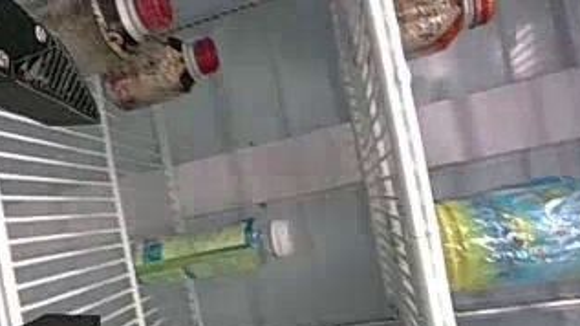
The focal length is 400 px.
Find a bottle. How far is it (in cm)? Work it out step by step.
Position in the image: (149, 77)
Edge pixels: (104, 87), (217, 50)
Size in pixels = sqrt((217 - 104)^2 + (87 - 50)^2) = 119 px
Real size ≈ 13.6 cm
Depth = focal length * real size / size in pixels = 400 * 13.6 / 119 = 45.7 cm
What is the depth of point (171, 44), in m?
0.432
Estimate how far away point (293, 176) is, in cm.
56.7
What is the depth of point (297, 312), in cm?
58.0
